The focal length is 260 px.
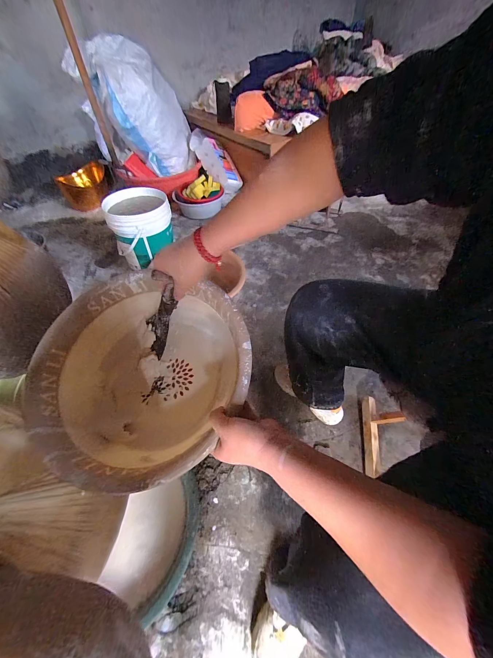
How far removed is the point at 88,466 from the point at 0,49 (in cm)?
202.2

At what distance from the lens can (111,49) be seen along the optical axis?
134.5 centimetres

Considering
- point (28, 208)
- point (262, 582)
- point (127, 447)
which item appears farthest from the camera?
point (28, 208)

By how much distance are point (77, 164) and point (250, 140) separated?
47.06 inches

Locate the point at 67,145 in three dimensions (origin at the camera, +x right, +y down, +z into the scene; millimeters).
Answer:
(-1153, -1183, 1666)

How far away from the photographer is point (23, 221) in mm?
1815

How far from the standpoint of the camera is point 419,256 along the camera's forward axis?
1.50 metres

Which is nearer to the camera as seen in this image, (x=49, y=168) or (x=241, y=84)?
(x=49, y=168)

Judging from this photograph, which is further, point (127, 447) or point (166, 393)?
point (166, 393)

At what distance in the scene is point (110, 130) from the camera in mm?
1526

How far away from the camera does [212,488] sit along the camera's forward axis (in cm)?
81.0

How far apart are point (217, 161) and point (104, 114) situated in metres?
0.68

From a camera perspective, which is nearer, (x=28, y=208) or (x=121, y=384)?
(x=121, y=384)

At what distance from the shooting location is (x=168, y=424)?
49.0 centimetres

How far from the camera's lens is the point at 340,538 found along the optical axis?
0.28m

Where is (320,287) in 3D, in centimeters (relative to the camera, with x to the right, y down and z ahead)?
(16.4, -9.2, 57.1)

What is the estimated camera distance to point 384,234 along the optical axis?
1.50m

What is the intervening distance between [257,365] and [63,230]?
1.56m

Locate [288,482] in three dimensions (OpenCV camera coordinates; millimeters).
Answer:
(50, 184, 310)

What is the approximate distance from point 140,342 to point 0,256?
33.5 centimetres

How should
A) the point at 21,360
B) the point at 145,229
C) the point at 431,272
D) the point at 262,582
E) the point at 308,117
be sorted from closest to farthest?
the point at 21,360 → the point at 262,582 → the point at 145,229 → the point at 431,272 → the point at 308,117

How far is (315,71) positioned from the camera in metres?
1.52

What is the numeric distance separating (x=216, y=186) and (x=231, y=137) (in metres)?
0.32
